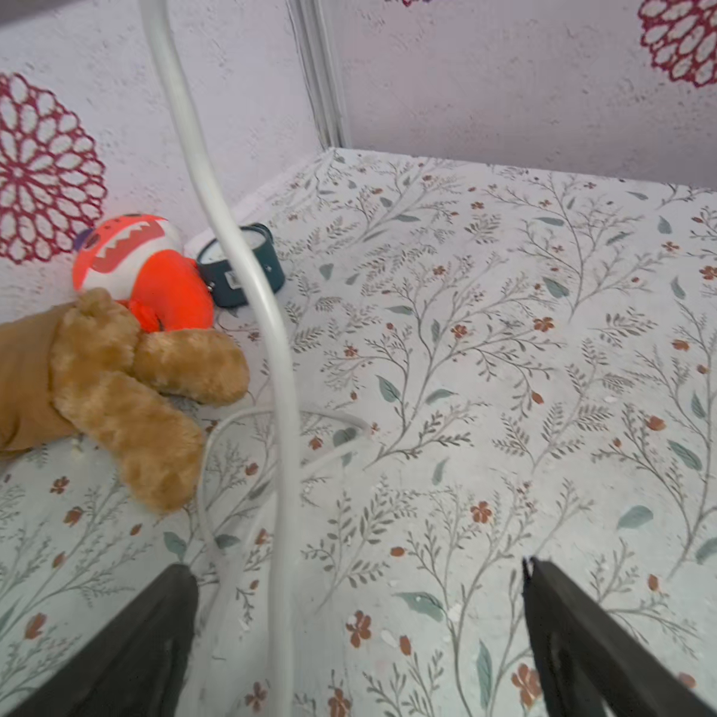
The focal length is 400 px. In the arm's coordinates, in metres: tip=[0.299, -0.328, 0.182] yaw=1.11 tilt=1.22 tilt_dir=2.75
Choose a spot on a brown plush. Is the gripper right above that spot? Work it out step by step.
Brown plush: pixel (66, 371)
Spot straight below the gripper: (427, 676)
Gap right in the picture: about -0.246 m
Gap up in the picture: about 0.166 m
Picture right, in the arm's axes = (cos(yaw), sin(yaw)) = (cos(1.11), sin(1.11)) = (0.445, 0.896)
Picture up, in the arm's axes = (-sin(yaw), cos(yaw)) = (-0.896, 0.445)
Move = gap right * picture right + gap up * picture up = -0.246 * (0.445, 0.896) + 0.166 * (-0.896, 0.445) = (-0.258, -0.147) m
Goal = tip + move = (0.299, -0.328) + (-0.258, -0.147) = (0.041, -0.475) m
Length of the move = sqrt((-0.258)^2 + (-0.147)^2) = 0.297 m
Lined up (within 0.02 m)? 0.297 >= 0.02, so no
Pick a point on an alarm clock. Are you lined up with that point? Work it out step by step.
Alarm clock: pixel (225, 290)
Spot straight below the gripper: (427, 676)
Gap right in the picture: about -0.194 m
Gap up in the picture: about 0.327 m
Picture right, in the arm's axes = (cos(yaw), sin(yaw)) = (cos(1.11), sin(1.11)) = (0.445, 0.896)
Picture up, in the arm's axes = (-sin(yaw), cos(yaw)) = (-0.896, 0.445)
Move = gap right * picture right + gap up * picture up = -0.194 * (0.445, 0.896) + 0.327 * (-0.896, 0.445) = (-0.379, -0.028) m
Goal = tip + move = (0.299, -0.328) + (-0.379, -0.028) = (-0.080, -0.356) m
Length of the move = sqrt((-0.379)^2 + (-0.028)^2) = 0.380 m
Lined up (within 0.02 m)? 0.380 >= 0.02, so no
